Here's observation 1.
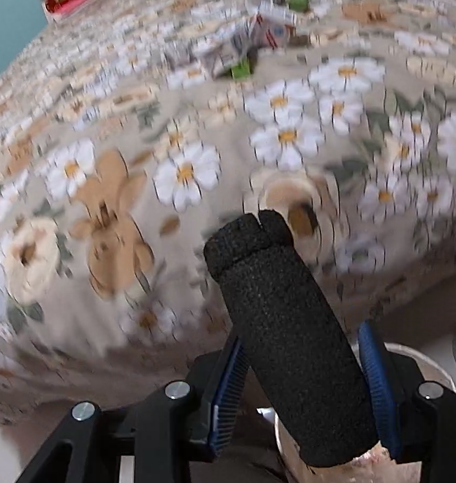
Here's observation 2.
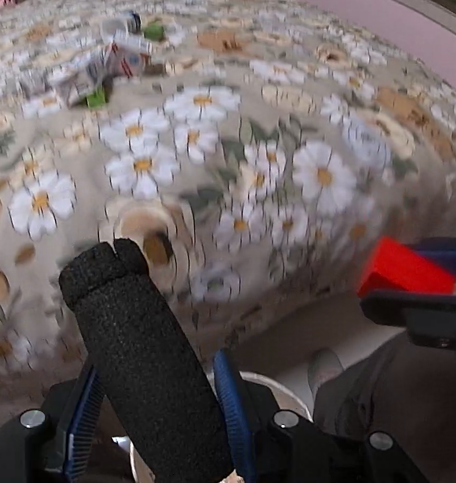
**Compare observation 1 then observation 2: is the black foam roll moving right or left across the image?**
left

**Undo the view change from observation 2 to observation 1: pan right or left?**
right

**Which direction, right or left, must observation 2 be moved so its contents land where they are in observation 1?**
right

